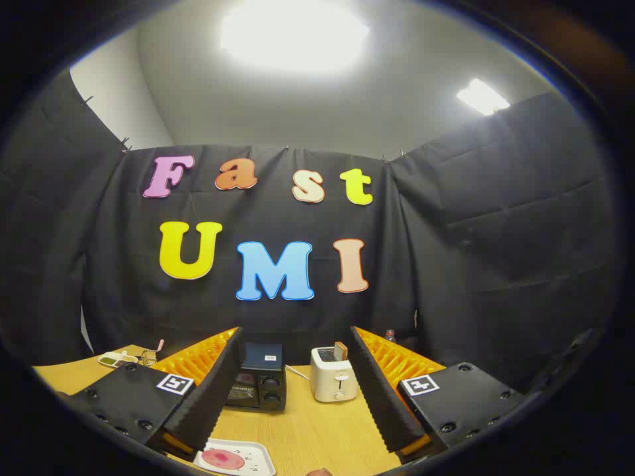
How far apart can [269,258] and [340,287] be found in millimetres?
374

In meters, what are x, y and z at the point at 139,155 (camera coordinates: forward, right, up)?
(0.968, -1.164, 0.660)

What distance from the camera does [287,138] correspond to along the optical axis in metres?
1.887

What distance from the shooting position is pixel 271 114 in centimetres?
166.0

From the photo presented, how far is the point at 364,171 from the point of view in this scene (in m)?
1.330

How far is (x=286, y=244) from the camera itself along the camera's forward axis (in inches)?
40.34

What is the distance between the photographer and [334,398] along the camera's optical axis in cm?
43.3

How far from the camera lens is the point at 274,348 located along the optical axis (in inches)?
21.35

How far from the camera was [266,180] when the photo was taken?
3.707ft

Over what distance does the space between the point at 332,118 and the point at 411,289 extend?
1.713 meters

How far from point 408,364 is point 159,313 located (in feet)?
3.445

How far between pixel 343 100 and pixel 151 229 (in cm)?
181.3

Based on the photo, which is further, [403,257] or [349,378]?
[403,257]

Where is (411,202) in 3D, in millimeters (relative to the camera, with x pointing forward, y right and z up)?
(1126, 526, 230)

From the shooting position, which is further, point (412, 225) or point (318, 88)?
point (318, 88)

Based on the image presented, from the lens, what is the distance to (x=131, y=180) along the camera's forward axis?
89.9cm

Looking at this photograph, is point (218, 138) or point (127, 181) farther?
point (218, 138)
